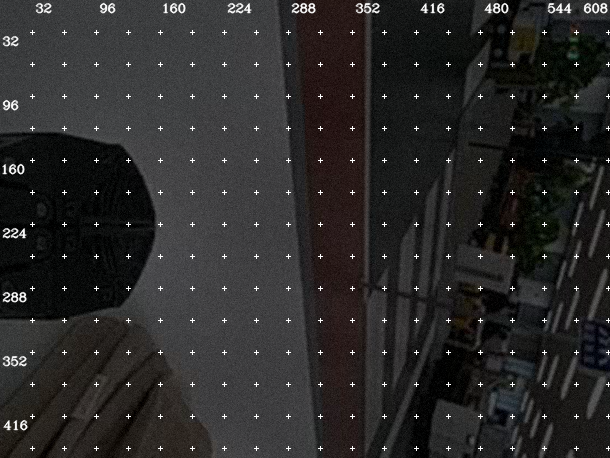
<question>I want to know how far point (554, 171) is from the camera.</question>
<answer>11.84 m</answer>
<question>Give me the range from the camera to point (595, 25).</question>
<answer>12.37 m</answer>
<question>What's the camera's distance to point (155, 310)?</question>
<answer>0.40 m</answer>
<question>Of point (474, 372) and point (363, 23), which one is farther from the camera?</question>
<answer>point (474, 372)</answer>
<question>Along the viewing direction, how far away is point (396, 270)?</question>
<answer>4.82 m</answer>
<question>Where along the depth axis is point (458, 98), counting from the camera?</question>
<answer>6.14 m</answer>
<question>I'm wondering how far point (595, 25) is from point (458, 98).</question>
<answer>9.22 m</answer>
